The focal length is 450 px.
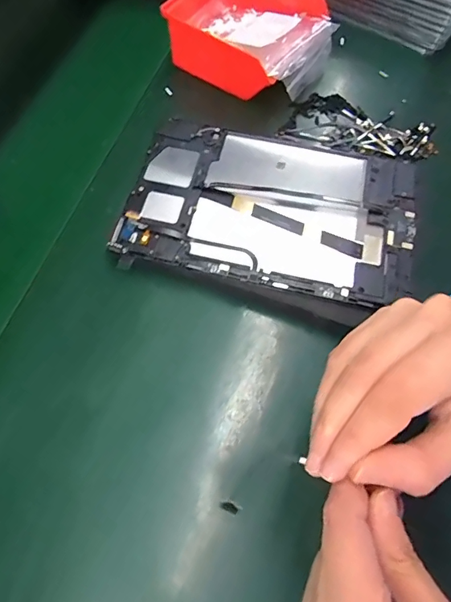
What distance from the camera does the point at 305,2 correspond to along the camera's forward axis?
1.446 ft

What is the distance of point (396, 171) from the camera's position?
39.0cm

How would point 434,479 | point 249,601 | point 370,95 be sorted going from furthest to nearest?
point 370,95, point 249,601, point 434,479

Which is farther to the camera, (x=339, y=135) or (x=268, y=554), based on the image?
(x=339, y=135)

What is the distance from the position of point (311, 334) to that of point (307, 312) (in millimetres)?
22

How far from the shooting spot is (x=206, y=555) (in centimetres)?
38.2

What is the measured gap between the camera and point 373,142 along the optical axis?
0.430 m

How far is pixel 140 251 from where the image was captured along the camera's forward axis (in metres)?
0.360

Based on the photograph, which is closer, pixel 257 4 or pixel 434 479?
pixel 434 479

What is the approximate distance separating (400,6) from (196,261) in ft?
1.195

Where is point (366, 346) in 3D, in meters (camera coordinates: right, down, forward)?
(0.063, 0.019, 0.201)

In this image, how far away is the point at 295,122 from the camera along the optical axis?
442 millimetres

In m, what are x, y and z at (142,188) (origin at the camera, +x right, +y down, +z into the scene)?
(-0.073, -0.101, 0.386)

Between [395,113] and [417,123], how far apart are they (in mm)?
25

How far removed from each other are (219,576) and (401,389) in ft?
0.909

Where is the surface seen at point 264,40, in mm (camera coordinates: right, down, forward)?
(42, -278, 451)

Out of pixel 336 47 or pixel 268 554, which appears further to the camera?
pixel 336 47

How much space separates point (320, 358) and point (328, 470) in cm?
17.5

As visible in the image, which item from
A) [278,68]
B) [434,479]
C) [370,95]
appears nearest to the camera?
[434,479]

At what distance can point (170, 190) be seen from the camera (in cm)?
38.5

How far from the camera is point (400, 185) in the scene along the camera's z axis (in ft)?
1.255

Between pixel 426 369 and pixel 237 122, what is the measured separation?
0.361 meters

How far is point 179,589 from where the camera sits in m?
0.369
